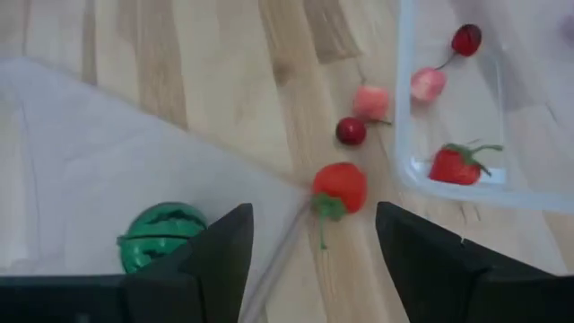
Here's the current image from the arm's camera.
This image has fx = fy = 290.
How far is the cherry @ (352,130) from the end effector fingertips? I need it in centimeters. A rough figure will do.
14 cm
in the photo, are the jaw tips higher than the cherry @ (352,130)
no
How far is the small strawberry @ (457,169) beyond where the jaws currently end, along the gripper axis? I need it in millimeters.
95 mm
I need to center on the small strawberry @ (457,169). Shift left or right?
right
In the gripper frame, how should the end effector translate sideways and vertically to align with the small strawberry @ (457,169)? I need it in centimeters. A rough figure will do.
11 cm right, 2 cm down
